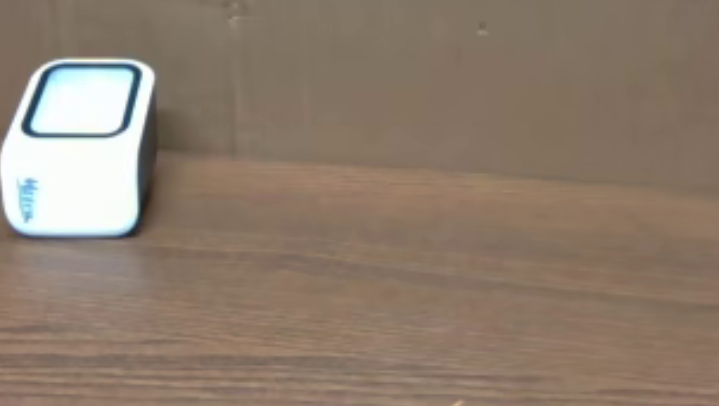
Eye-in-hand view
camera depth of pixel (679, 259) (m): 0.522
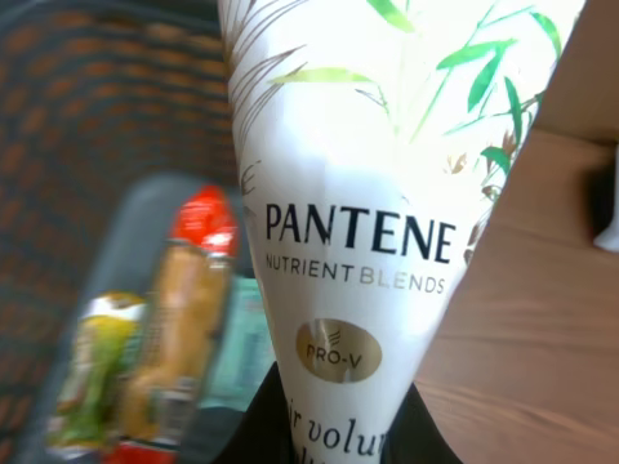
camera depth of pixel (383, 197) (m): 0.062
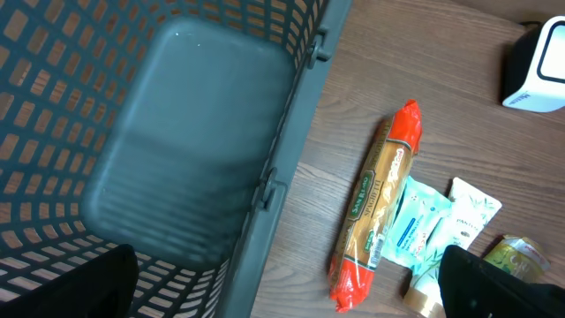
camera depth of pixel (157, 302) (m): 0.286
